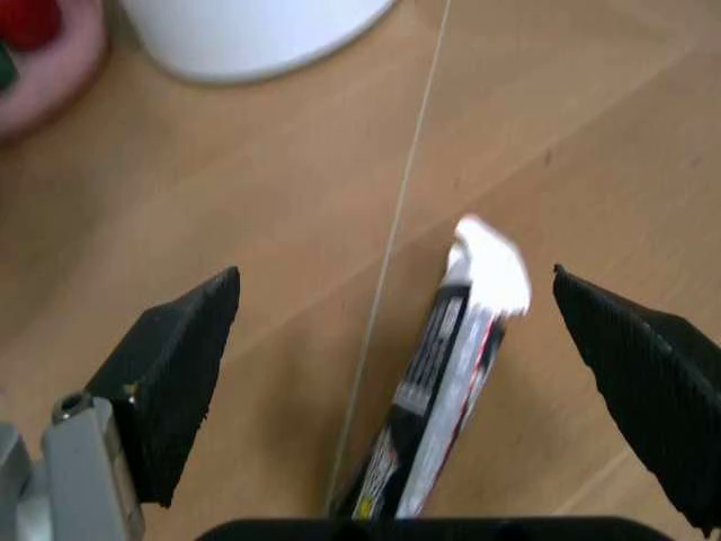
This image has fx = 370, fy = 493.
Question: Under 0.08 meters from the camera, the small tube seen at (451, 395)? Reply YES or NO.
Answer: NO

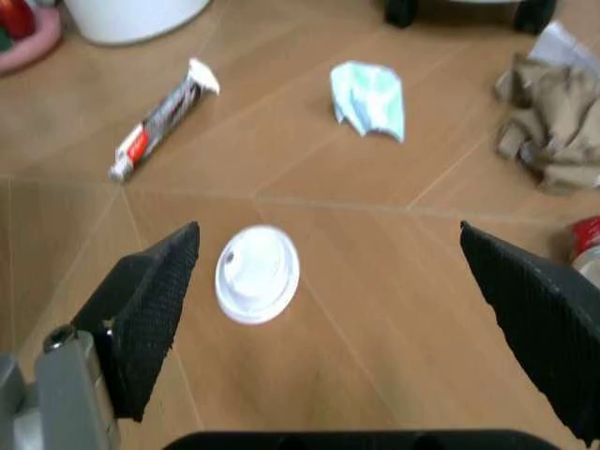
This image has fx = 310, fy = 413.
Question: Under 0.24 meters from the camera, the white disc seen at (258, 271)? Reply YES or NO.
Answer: NO

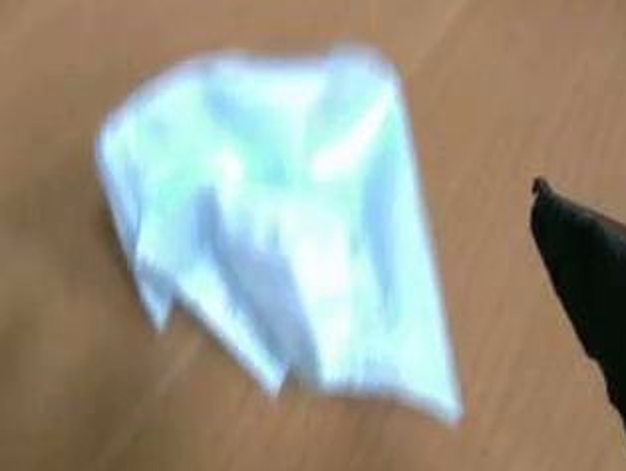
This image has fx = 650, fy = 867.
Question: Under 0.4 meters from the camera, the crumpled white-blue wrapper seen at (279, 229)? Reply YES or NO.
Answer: YES

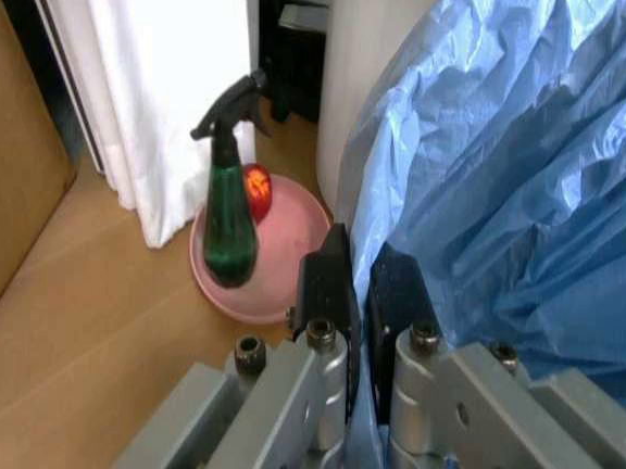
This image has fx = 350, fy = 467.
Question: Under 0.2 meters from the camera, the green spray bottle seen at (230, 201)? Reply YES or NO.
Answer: NO

